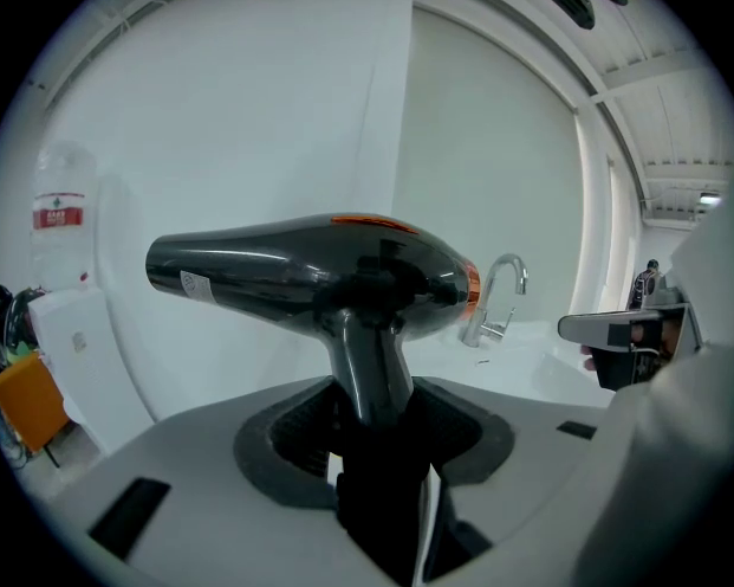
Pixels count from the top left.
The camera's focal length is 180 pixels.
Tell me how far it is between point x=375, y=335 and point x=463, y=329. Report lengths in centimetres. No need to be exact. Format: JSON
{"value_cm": 46}

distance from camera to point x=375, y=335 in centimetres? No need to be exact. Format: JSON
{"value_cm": 10}

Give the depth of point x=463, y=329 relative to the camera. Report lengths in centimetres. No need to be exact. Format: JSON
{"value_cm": 46}

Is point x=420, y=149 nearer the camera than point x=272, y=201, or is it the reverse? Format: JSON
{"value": "point x=272, y=201"}

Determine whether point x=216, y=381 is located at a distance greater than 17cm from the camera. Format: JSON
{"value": true}

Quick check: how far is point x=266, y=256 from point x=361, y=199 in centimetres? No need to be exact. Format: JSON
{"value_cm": 35}

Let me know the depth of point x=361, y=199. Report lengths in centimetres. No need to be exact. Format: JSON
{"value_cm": 38}

